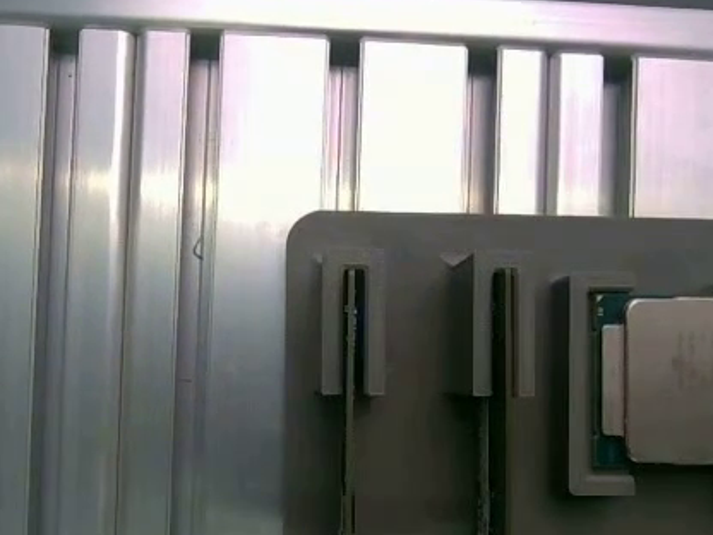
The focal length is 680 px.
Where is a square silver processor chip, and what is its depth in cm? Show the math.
Location: (695, 350)
Endpoints: (696, 299), (696, 463)
Apparent size = 463 - 299 = 164 px
Real size ≈ 4.2 cm
Distance from the camera = focal length * real size / apparent size = 680 * 4.2 / 164 = 17.4 cm
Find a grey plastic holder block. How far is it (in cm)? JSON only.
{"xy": [343, 259], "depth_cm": 16.4}
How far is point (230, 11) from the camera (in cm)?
19.2
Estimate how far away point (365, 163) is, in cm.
19.1
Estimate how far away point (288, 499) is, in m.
0.184
